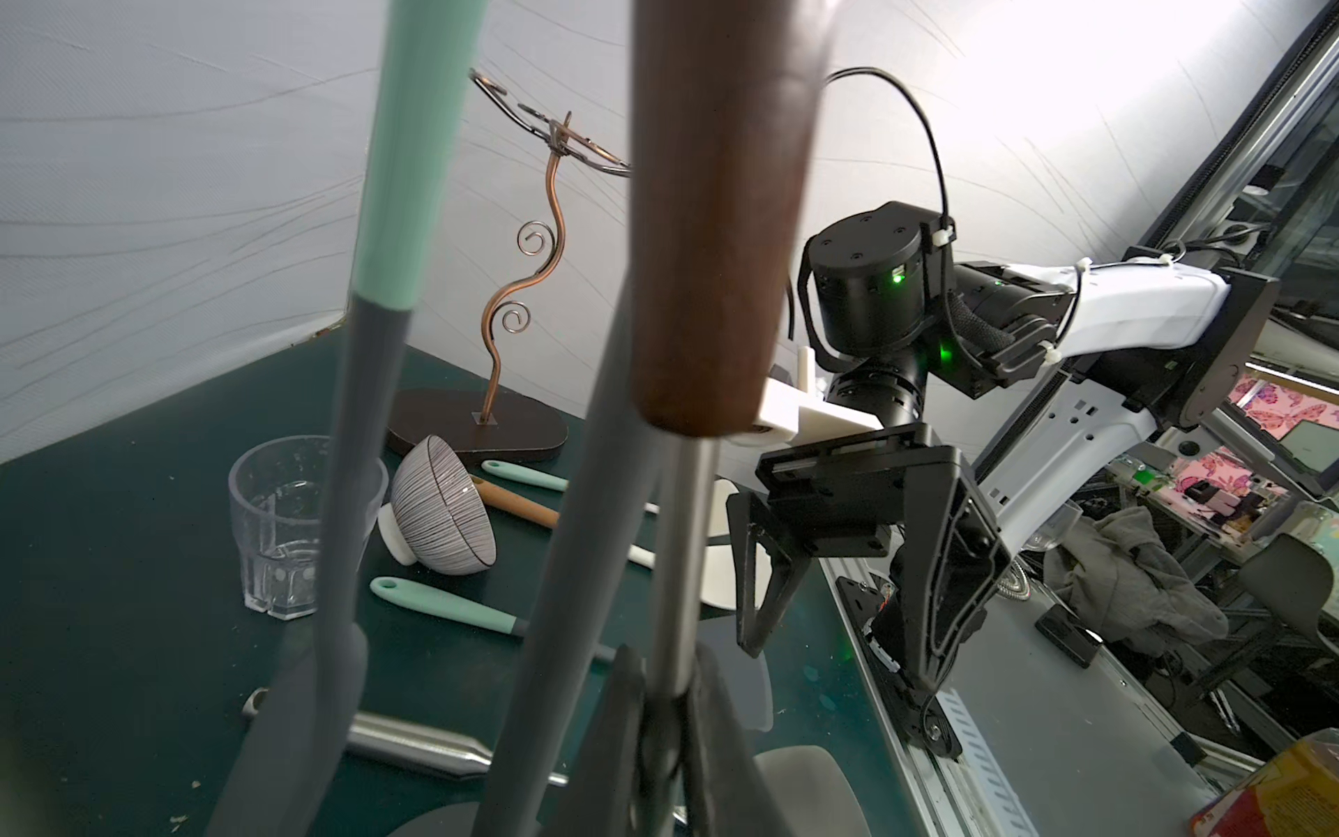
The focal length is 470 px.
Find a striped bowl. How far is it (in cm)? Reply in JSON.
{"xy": [434, 518], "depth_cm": 33.4}
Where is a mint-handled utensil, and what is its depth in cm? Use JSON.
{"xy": [415, 597], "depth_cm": 34.7}
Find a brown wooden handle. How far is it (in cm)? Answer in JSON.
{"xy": [495, 495], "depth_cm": 46.3}
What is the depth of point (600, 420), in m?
0.07
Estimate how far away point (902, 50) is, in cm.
56.9
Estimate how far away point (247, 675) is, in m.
0.27
